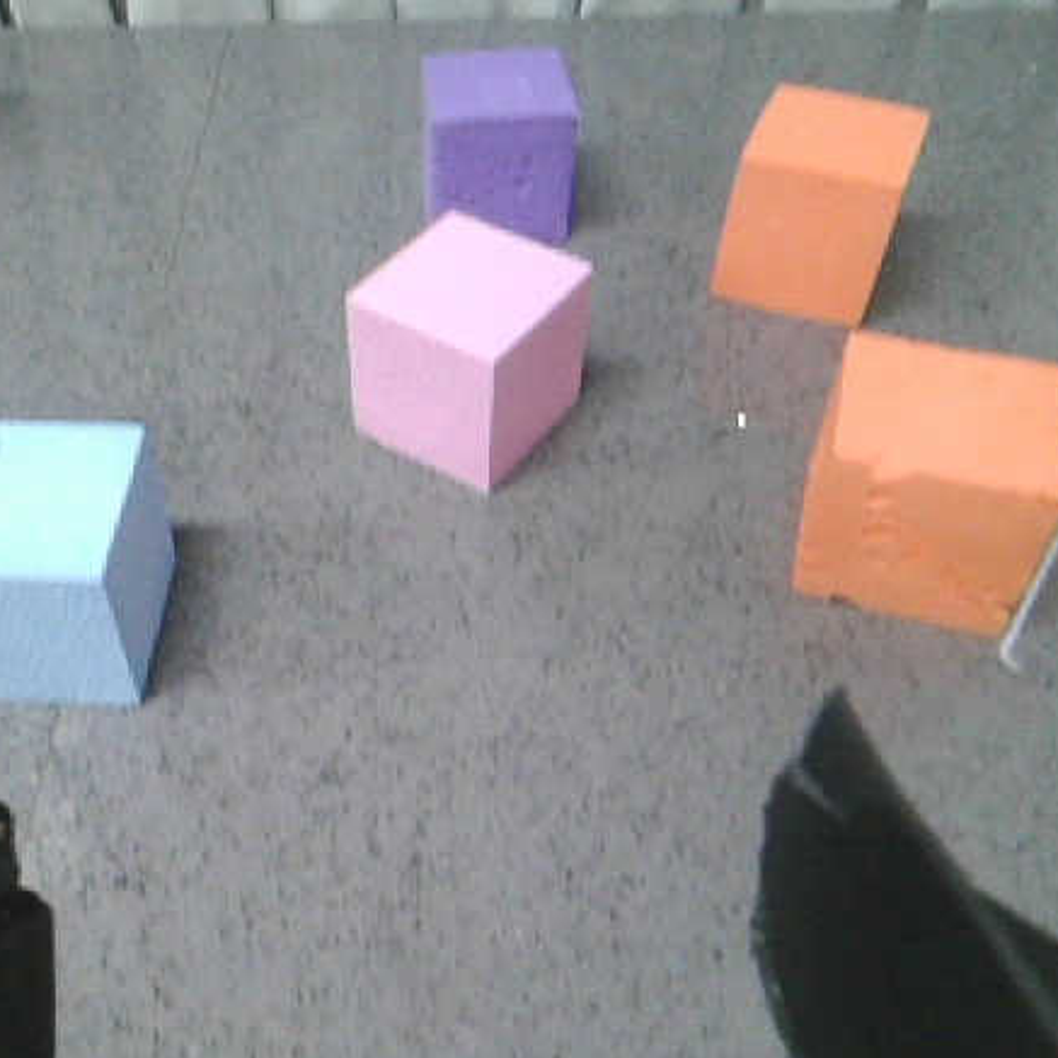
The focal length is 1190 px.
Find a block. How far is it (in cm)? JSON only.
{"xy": [30, 570], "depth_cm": 32.3}
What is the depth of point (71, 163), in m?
0.579
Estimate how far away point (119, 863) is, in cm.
32.9
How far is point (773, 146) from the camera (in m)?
0.446
